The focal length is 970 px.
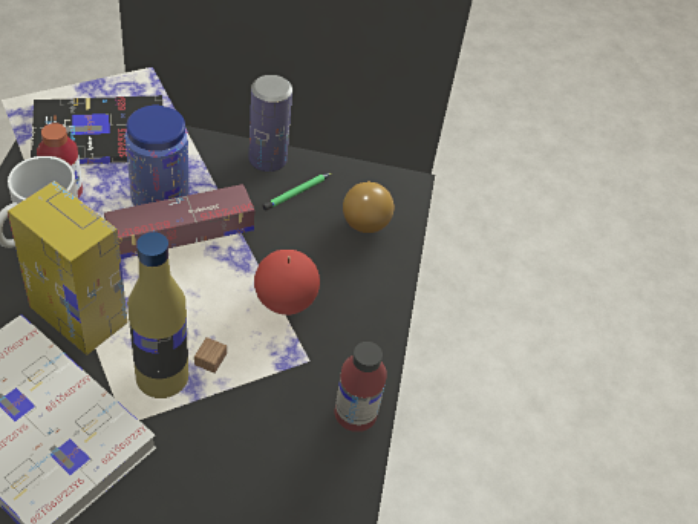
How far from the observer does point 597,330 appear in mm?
2361

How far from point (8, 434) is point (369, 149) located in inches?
39.04

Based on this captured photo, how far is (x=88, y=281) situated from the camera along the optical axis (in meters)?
1.030

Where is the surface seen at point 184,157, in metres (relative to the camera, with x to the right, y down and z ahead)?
(-0.205, -0.131, 1.203)

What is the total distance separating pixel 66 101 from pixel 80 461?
22.81 inches

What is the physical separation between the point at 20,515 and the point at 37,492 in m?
0.028

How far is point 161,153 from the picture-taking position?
3.842 feet

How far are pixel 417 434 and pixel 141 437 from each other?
1173 millimetres

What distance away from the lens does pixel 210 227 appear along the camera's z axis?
1.226 metres

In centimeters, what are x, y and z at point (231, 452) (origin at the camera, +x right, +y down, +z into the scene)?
(-12.7, 20.7, 105.6)

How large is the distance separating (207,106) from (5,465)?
38.36 inches

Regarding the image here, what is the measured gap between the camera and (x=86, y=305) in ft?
3.460

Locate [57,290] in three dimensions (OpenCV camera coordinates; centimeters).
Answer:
(-31.9, 3.1, 105.6)

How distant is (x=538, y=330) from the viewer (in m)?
2.342

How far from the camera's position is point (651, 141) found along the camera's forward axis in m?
2.827

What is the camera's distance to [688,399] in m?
2.259

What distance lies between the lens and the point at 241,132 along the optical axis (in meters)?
1.856
